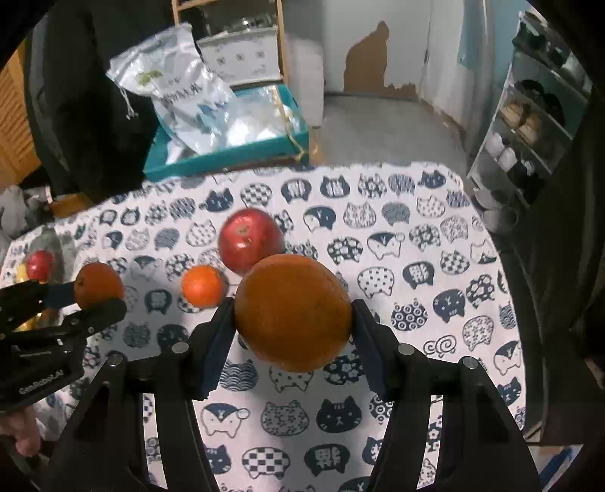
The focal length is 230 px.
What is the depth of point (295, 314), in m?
0.094
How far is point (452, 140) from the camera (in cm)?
102.5
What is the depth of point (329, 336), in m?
0.096
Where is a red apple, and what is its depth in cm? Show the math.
Location: (250, 236)
Opposite edges: (219, 255), (275, 223)
Span in the image = sqrt((275 - 219)^2 + (255 - 223)^2) = 64 px
True span: about 6.4 cm
Distance = focal length * true span / span in the image = 230 * 6.4 / 64 = 23.0 cm
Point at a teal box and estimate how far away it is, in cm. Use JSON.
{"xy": [263, 151], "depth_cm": 42.0}
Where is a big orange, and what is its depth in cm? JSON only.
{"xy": [293, 308], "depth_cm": 9.5}
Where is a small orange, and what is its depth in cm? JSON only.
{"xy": [204, 286], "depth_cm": 21.4}
